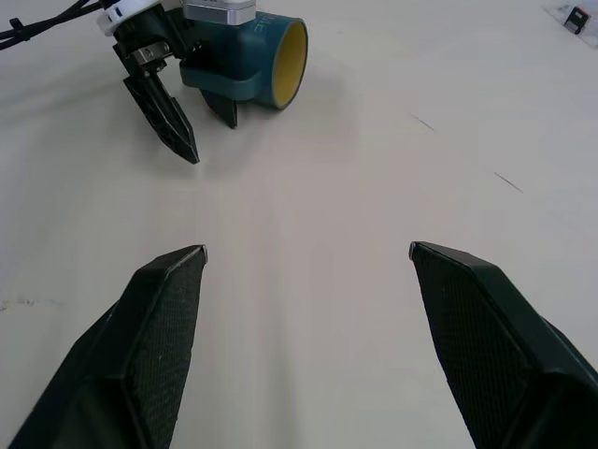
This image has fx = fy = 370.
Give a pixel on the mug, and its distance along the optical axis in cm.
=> (258, 58), 26.3 centimeters
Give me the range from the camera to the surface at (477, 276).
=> 7.1 centimeters.
